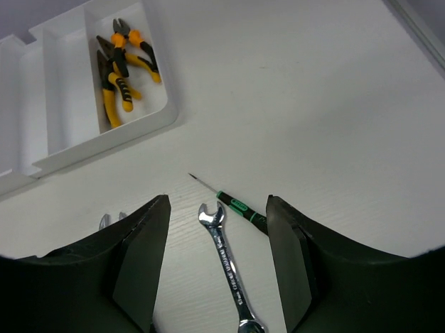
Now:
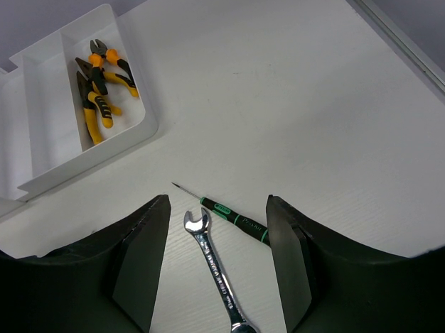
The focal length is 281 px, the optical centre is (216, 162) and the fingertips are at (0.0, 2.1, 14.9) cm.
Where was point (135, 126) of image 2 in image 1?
[156, 113]
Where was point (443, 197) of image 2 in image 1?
out of view
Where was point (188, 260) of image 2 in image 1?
[199, 253]
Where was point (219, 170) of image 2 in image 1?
[238, 165]
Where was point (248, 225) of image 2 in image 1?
[264, 223]
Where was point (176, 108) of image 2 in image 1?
[198, 97]
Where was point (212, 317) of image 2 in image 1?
[220, 311]
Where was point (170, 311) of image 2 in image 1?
[179, 301]
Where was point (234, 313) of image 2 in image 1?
[244, 309]
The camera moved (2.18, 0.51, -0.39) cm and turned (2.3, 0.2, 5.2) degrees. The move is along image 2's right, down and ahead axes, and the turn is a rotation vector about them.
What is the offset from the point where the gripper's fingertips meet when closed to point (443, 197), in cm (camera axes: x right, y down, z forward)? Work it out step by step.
In image 1: out of view, so can't triangulate
Depth by eye ≈ 26.5 cm
Right of the camera ≈ 21.8 cm
Down from the camera ≈ 3.3 cm
Offset = (right, down, depth) - fingertips = (21.8, 3.3, 26.5) - (0.0, 2.1, 14.9) = (21.8, 1.2, 11.6) cm
Would the fingertips close on that exact spot? no
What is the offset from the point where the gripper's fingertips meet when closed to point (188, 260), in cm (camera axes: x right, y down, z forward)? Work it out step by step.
In image 1: (199, 253)
Lens distortion: small
With the camera's turn undone = (199, 253) rotated by (-2.3, -0.2, -5.2) degrees = (207, 267)
Parallax in x = 207 - 188 = 19 px
Pixels from centre = 207 - 216 = -9 px
Depth = (focal length × move right - pixels from centre × move ahead) / parallax = (281 × 2.18 - (-9) × (-0.39)) / 19 = (612.58 - 3.51) / 19 = 609.07 / 19 = 32.1 cm
Right of the camera = (x - centre x) × depth / focal length = (188 - 216) × 32.1 / 281 = -3.2 cm
Down from the camera = (y - centre y) × depth / focal length = (260 - 162) × 32.1 / 281 = 11.2 cm
Offset = (right, down, depth) - fingertips = (-3.2, 11.2, 32.1) - (0.0, 2.1, 14.9) = (-3.2, 9.1, 17.2) cm
Would the fingertips close on that exact spot? no
